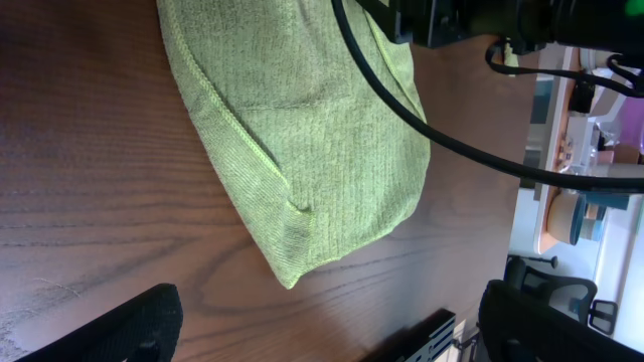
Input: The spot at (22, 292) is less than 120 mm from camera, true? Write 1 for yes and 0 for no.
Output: 0
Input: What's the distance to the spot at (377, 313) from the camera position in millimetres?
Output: 411
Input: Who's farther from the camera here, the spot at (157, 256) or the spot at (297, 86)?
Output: spot at (297, 86)
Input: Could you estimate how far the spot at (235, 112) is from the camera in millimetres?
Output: 227
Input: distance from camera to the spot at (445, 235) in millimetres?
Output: 522
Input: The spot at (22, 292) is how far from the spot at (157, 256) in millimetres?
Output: 63
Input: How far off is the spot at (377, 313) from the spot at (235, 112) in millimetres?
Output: 310
